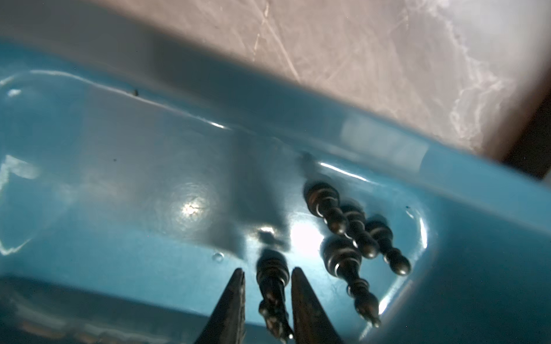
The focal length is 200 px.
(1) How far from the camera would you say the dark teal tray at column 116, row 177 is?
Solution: 85 mm
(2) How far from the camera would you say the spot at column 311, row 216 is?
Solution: 101 mm
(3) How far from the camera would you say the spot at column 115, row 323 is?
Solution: 112 mm
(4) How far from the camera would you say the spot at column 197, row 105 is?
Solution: 80 mm
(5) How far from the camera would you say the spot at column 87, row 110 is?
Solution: 75 mm
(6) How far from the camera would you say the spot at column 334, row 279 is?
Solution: 117 mm
